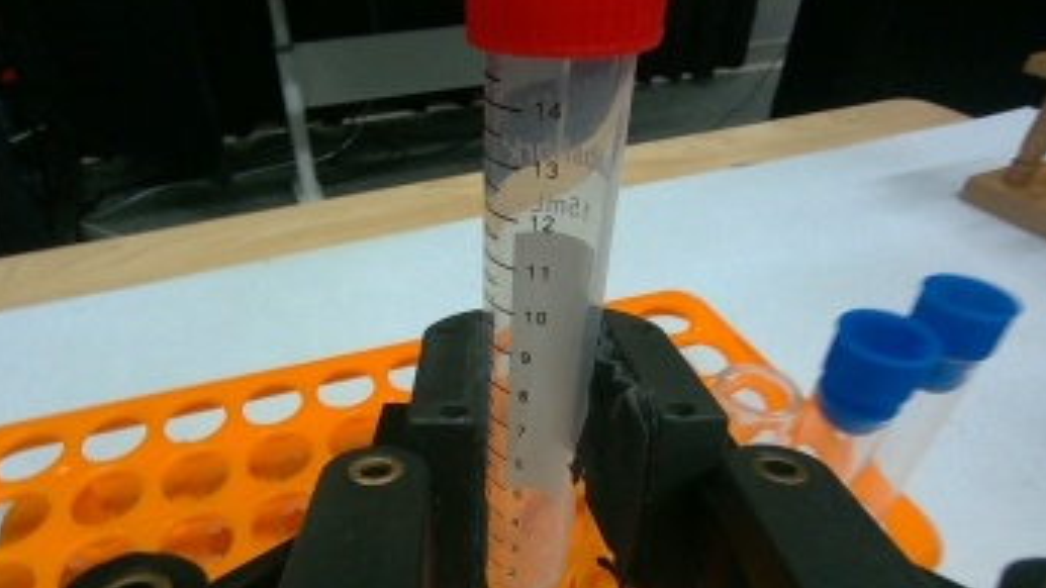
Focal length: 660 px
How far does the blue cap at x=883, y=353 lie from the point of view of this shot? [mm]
around 117 millimeters
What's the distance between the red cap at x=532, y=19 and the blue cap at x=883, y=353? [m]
around 0.09 meters
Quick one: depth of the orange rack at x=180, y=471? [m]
around 0.18 meters
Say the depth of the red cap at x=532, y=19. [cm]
around 6 centimeters
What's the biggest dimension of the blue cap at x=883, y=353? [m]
around 0.02 meters
